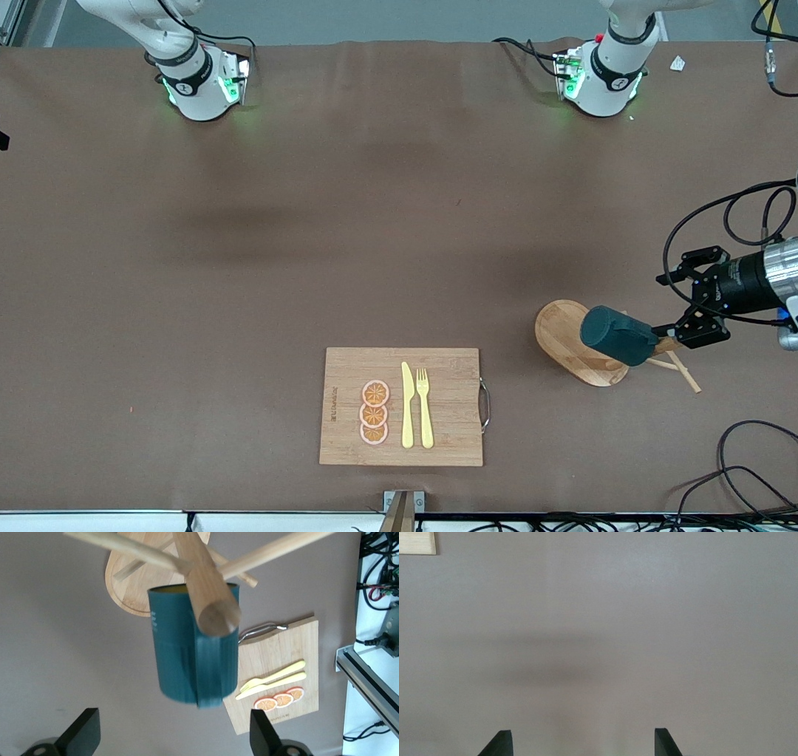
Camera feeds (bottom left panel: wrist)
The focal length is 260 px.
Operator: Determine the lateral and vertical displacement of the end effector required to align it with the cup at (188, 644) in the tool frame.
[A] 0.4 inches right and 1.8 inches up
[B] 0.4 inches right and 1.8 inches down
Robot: [A] 0.4 inches right and 1.8 inches up
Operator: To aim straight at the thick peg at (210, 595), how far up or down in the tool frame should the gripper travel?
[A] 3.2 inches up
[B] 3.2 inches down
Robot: [A] 3.2 inches up
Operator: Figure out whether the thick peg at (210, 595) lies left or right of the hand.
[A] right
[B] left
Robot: [A] right
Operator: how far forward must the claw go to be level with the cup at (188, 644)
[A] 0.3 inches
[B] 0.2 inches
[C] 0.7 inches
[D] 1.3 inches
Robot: [D] 1.3 inches
